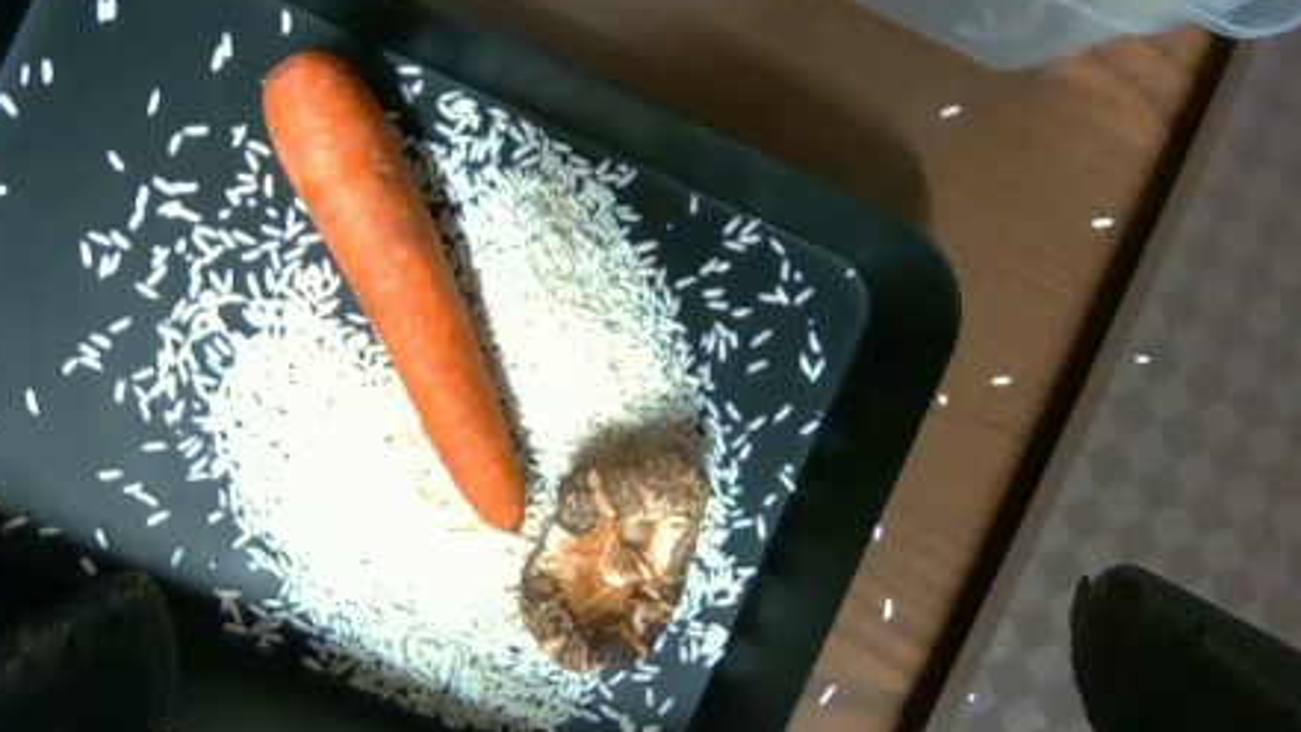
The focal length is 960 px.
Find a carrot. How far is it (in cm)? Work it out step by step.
Location: (334, 143)
Edge pixels: (291, 56), (521, 516)
Span in the image = sqrt((521 - 291)^2 + (516 - 56)^2) = 514 px
Actual span: about 13.2 cm
Depth = focal length * actual span / span in the image = 960 * 13.2 / 514 = 24.7 cm
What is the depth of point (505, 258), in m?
0.27
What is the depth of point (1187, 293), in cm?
28.7
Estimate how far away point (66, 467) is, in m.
0.26
